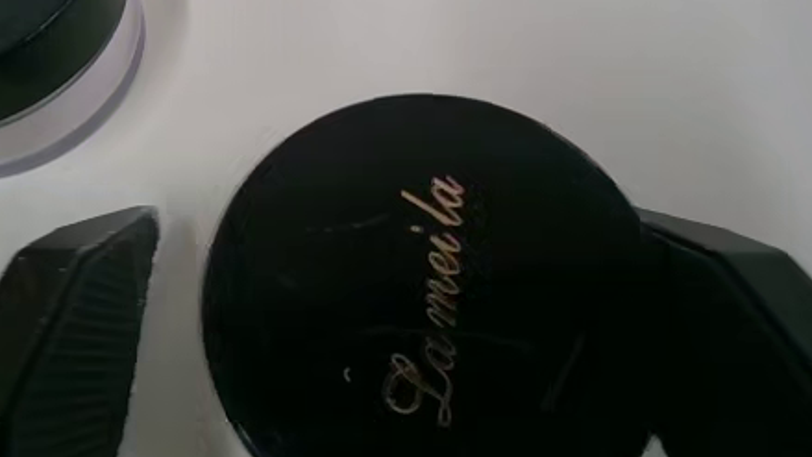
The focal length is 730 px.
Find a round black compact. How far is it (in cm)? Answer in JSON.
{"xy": [422, 265], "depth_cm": 8.2}
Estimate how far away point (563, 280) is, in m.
0.082
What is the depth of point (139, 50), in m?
0.126
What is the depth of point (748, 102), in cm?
11.9
